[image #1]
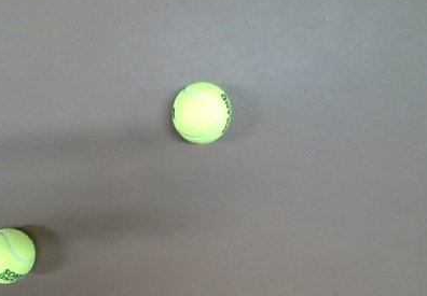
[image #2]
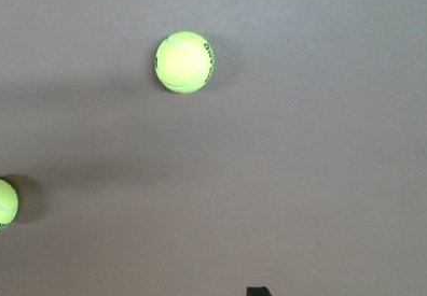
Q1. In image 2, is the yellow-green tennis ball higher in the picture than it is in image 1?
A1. yes

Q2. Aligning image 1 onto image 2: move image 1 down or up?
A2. up

